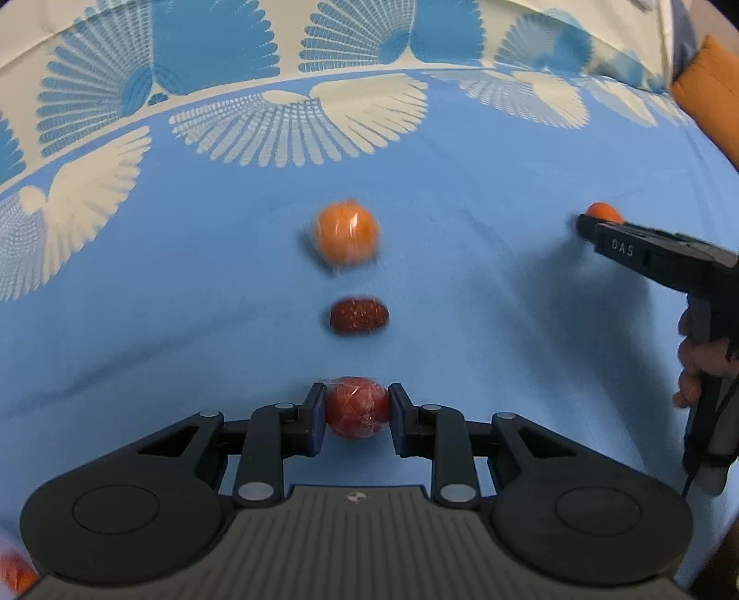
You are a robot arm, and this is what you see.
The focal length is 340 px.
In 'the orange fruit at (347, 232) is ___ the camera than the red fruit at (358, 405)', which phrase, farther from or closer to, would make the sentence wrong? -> Closer to.
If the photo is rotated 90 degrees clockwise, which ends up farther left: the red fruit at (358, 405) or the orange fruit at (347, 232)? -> The red fruit.
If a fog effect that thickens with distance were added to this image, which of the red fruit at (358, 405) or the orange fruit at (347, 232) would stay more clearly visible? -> The red fruit.
